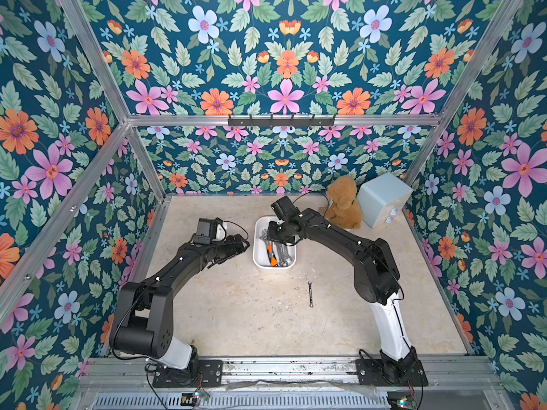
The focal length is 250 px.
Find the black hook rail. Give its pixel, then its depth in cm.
(271, 122), 94.5 cm
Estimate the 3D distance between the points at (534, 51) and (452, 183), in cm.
41.3
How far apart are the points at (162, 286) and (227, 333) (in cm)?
43.6
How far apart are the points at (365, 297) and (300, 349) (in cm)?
33.6
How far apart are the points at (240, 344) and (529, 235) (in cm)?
87.0
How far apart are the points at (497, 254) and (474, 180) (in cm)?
24.5
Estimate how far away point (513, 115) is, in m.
0.70
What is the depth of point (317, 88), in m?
0.88
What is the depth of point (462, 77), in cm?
83.9
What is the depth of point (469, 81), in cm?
82.4
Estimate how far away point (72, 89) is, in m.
0.72
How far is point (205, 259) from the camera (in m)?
0.68
